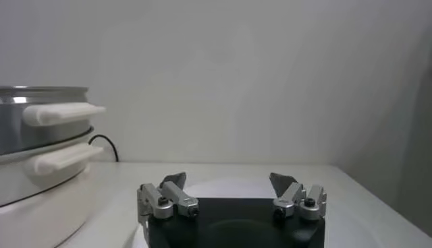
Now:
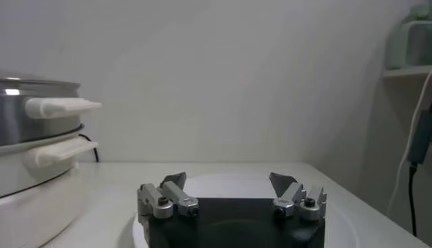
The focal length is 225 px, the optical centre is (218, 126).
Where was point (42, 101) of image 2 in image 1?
[39, 109]
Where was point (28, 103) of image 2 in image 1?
[25, 111]
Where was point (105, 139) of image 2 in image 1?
[123, 138]
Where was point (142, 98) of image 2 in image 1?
[158, 97]
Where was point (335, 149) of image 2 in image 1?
[367, 150]
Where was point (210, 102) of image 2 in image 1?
[227, 100]
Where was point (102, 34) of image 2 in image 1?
[118, 34]
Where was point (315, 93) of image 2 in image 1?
[344, 88]
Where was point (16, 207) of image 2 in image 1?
[18, 215]
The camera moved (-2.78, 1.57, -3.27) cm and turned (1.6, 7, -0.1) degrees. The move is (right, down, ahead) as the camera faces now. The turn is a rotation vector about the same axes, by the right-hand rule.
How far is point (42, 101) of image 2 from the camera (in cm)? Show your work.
Same point in image 1: (39, 109)
Lens distortion: small
Without the rotation = (39, 109) rotated by (-1.6, -7, 0.1) degrees = (-11, 113)
Shift in x = -11 - 42 = -53 px
Pixels from centre = -11 - 218 = -229 px
Depth = (focal length * move right - pixels from centre * move ahead) / shift = (225 * (-2.78) - (-229) * (-3.27)) / (-53) = (-625.5 - 748.83) / (-53) = -1374.33 / (-53) = 25.9 cm
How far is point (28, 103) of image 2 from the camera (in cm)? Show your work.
Same point in image 1: (25, 111)
Lens distortion: small
Without the rotation = (25, 111) rotated by (-1.6, -7, 0.1) degrees = (-28, 115)
Shift in x = -28 - 28 = -56 px
Pixels from centre = -28 - 218 = -246 px
Depth = (focal length * move right - pixels from centre * move ahead) / shift = (225 * (-2.78) - (-246) * (-3.27)) / (-56) = (-625.5 - 804.42) / (-56) = -1429.92 / (-56) = 25.5 cm
